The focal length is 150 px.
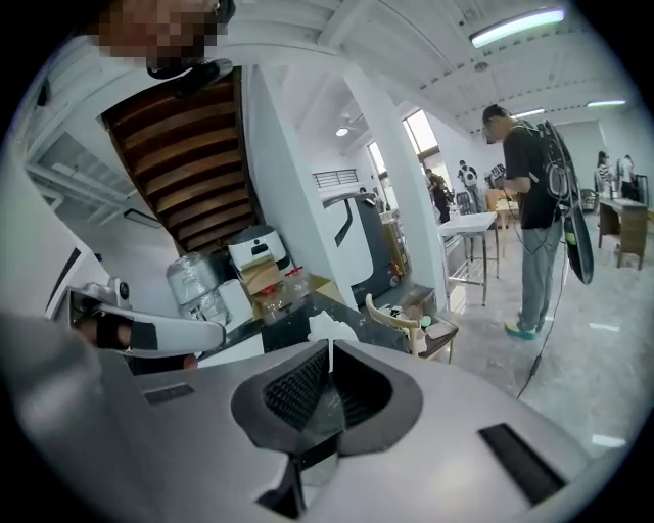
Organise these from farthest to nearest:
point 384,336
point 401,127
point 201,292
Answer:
point 201,292 > point 401,127 > point 384,336

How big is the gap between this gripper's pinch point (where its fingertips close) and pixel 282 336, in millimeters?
404

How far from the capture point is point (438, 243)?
1258mm

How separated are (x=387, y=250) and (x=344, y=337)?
137.6 cm

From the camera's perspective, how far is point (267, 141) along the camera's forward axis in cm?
108.6

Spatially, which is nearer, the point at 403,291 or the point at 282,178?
the point at 282,178

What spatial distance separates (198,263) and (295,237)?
101.7 cm

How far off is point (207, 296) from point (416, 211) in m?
2.105

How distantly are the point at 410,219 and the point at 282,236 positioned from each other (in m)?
1.411

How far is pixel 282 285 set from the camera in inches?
50.41

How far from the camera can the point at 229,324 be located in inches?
42.01

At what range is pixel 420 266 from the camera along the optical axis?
1.350m

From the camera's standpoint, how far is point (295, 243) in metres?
1.473

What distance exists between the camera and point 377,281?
145.9cm

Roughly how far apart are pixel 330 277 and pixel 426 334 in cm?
69.8

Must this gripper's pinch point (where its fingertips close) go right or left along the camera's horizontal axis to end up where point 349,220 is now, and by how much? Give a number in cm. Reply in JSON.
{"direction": "right", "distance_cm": 17.9}

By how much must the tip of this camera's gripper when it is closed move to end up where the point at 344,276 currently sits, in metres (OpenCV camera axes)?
(0.104, 0.037, 0.954)

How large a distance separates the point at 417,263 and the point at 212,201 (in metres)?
2.583

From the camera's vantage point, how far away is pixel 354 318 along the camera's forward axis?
0.415 m

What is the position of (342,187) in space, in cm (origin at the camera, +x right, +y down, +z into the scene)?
(50.1, -318.0, 607.2)

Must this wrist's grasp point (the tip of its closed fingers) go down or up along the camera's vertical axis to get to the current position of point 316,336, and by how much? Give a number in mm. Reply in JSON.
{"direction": "down", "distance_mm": 120}

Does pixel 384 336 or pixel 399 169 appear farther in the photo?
pixel 399 169

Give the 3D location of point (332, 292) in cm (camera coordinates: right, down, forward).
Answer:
(1.2, 19.5, 101.4)

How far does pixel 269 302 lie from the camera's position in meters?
1.147

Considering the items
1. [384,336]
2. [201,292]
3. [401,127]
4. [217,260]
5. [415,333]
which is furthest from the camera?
[217,260]

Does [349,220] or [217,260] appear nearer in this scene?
[349,220]

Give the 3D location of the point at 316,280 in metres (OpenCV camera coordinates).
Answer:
(-0.123, 0.144, 1.292)
